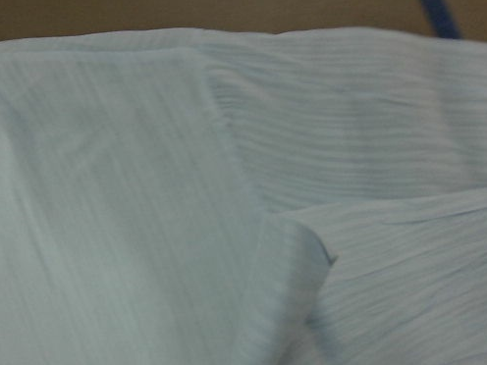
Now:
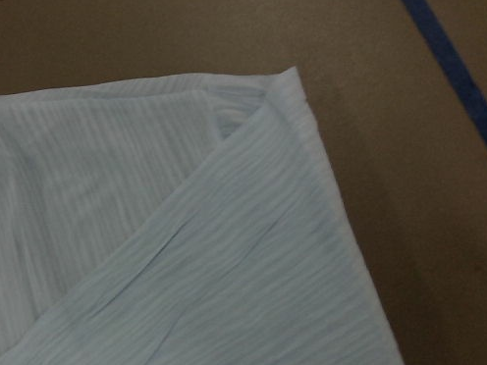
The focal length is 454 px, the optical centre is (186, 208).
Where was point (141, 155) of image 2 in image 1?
[133, 113]
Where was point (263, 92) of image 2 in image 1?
[255, 51]
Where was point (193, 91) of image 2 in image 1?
[183, 47]
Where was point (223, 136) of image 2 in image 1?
[215, 98]
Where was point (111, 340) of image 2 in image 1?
[113, 286]
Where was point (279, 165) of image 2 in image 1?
[267, 130]
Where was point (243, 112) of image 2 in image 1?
[233, 72]
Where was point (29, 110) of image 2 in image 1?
[14, 61]
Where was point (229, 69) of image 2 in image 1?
[219, 23]
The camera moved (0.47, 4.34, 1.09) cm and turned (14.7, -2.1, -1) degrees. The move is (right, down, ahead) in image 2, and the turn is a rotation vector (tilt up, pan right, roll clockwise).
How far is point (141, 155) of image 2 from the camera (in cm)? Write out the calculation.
In image 1: (133, 113)
Lens distortion: small
Corrected for the turn = (133, 113) rotated by (-14.7, 2.1, 1) degrees = (151, 230)
Parallax in y = 230 − 155 = 75 px
Pixels from centre = 230 − 208 = 22 px
Depth = (focal length × move down − pixels from centre × move ahead) ÷ parallax = (454 × 4.34 − 22 × 1.09) ÷ 75 = (1970.36 − 23.98) ÷ 75 = 1946.38 ÷ 75 = 26.0 cm
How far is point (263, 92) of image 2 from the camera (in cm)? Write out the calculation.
In image 1: (255, 51)
Lens distortion: small
Corrected for the turn = (255, 51) rotated by (-14.7, 2.1, 1) degrees = (270, 174)
Parallax in y = 174 − 92 = 82 px
Pixels from centre = 174 − 208 = -34 px
Depth = (focal length × move down − pixels from centre × move ahead) ÷ parallax = (454 × 4.34 − (-34) × 1.09) ÷ 82 = (1970.36 − (-37.06)) ÷ 82 = 2007.42 ÷ 82 = 24.5 cm
